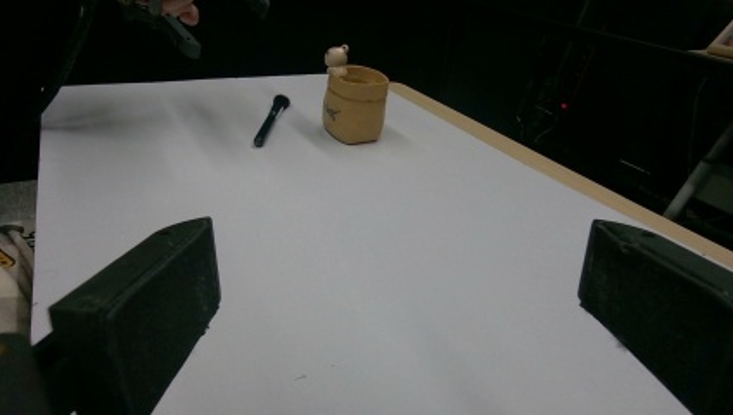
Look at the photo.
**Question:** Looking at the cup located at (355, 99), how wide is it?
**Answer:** 0.074 metres

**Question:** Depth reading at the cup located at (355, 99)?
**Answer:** 0.434 metres

